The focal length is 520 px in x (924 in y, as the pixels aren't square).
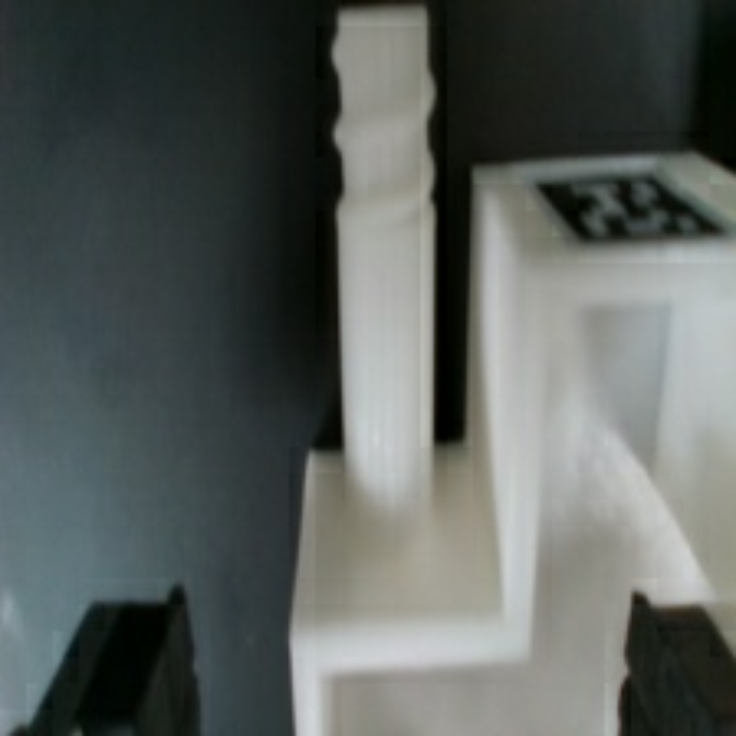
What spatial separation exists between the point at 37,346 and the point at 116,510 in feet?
0.074

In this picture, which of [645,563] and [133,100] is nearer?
[133,100]

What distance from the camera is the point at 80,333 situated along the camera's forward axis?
9.6 centimetres

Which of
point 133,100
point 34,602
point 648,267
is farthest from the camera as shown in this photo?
point 34,602

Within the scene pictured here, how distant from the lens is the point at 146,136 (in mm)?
88

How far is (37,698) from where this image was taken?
114 mm

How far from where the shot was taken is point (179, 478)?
103 mm

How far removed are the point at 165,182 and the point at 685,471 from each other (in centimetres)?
9.6

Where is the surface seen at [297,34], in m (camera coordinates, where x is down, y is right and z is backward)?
(-0.030, -0.012, -0.086)

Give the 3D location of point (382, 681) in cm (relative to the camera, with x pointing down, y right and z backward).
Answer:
(3.9, 0.2, -11.3)

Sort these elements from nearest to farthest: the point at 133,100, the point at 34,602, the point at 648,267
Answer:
the point at 648,267 → the point at 133,100 → the point at 34,602

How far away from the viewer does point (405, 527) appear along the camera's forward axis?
0.277 ft

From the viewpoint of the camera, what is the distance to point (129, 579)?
0.108 meters

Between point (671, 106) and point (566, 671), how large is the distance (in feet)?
0.224

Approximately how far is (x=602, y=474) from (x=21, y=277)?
0.365 feet

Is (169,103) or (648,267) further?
(169,103)

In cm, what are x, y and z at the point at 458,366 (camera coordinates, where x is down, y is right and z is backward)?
(0.0, 1.6, -9.9)

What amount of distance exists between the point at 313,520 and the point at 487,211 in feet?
0.136

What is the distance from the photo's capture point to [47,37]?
0.277 feet

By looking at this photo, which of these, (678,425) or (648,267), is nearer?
(648,267)

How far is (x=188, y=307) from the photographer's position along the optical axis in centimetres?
9.5

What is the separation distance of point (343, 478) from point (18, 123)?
65 millimetres

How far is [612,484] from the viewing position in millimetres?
104
